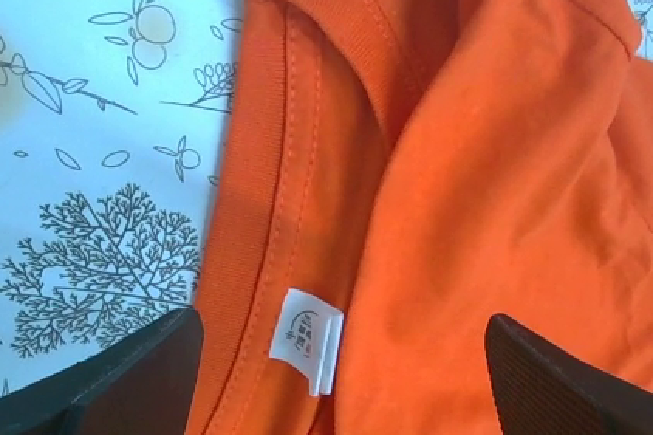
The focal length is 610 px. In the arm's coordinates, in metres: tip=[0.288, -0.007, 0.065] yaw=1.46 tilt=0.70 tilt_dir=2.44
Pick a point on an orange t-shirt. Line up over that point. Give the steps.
Orange t-shirt: at (457, 152)
Going straight down, the gripper lands at: (277, 267)
Offset right in the picture ≈ 0.055 m
Offset up in the picture ≈ 0.034 m
Picture right, in the arm's axes = (cos(yaw), sin(yaw)) = (cos(1.46), sin(1.46)) = (0.111, 0.994)
Picture up, in the arm's axes = (-sin(yaw), cos(yaw)) = (-0.994, 0.111)
Move = offset right × picture right + offset up × picture up = 0.055 × (0.111, 0.994) + 0.034 × (-0.994, 0.111) = (-0.028, 0.058) m
New position = tip + move = (0.288, -0.007) + (-0.028, 0.058) = (0.260, 0.051) m
Length of the move = √((-0.028)² + 0.058²) = 0.064 m
Lined up before the move (within 0.02 m)? 0.064 ≥ 0.02, so no
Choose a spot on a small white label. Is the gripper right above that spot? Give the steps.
Small white label: at (310, 327)
Going straight down, the gripper lands at: (277, 267)
Offset right in the picture ≈ 0.009 m
Offset up in the picture ≈ -0.021 m
Picture right, in the arm's axes = (cos(yaw), sin(yaw)) = (cos(1.46), sin(1.46)) = (0.111, 0.994)
Picture up, in the arm's axes = (-sin(yaw), cos(yaw)) = (-0.994, 0.111)
Move = offset right × picture right + offset up × picture up = 0.009 × (0.111, 0.994) + (-0.021) × (-0.994, 0.111) = (0.022, 0.007) m
New position = tip + move = (0.288, -0.007) + (0.022, 0.007) = (0.310, 0.000) m
Length of the move = √(0.022² + 0.007²) = 0.023 m
Lined up (within 0.02 m)? 0.023 ≥ 0.02, so no
